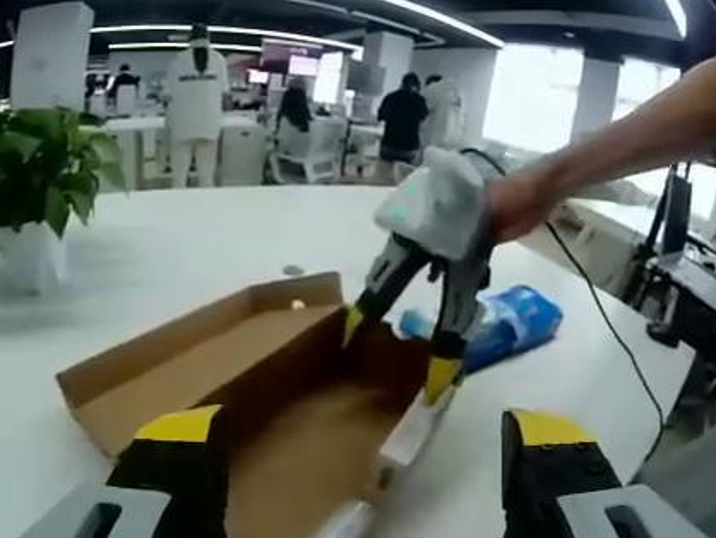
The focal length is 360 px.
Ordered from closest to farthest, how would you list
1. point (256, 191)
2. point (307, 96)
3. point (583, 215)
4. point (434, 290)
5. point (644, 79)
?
point (434, 290)
point (256, 191)
point (583, 215)
point (307, 96)
point (644, 79)

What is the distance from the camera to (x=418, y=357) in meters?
0.38

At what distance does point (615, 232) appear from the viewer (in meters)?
1.82

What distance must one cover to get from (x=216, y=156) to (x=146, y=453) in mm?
3190

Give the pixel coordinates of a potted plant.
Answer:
(24, 180)

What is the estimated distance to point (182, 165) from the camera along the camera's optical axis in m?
2.53

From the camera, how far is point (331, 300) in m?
0.42

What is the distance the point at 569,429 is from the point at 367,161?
408.0 centimetres

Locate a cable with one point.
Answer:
(615,326)

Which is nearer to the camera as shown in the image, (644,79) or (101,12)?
(644,79)

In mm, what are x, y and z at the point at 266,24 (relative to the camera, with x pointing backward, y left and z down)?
(-5365, 1665, -4418)

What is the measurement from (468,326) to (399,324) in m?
0.22

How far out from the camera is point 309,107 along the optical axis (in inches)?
110.93

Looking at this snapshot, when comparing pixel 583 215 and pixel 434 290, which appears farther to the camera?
pixel 583 215

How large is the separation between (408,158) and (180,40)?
5246mm

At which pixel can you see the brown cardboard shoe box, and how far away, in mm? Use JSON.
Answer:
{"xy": [247, 360], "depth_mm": 308}

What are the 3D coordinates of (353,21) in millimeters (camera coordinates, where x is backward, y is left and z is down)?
(-5656, 75, -4615)

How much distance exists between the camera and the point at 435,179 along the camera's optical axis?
247 millimetres

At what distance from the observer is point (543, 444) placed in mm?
83

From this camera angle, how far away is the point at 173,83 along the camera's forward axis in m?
2.21

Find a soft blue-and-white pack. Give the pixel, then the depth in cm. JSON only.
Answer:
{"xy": [504, 326], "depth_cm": 47.7}
